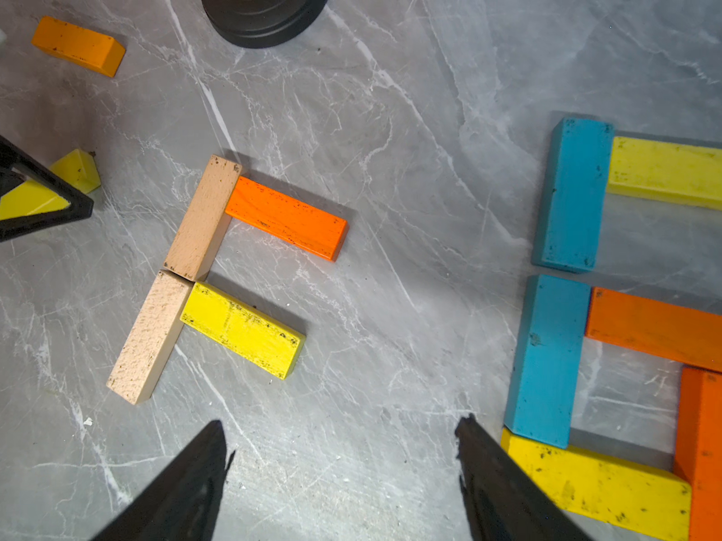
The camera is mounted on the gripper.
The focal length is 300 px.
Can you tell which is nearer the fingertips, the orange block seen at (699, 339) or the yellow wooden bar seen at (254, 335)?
the yellow wooden bar
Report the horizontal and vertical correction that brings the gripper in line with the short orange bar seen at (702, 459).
right: 190 mm, down: 71 mm
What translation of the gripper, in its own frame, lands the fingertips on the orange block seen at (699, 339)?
right: 197 mm, down: 22 mm, forward: 73 mm
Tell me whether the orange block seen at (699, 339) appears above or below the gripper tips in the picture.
above
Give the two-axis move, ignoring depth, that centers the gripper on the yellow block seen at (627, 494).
right: 154 mm, down: 90 mm
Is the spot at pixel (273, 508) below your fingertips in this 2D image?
yes
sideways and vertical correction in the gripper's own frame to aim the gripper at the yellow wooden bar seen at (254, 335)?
left: 63 mm, down: 48 mm
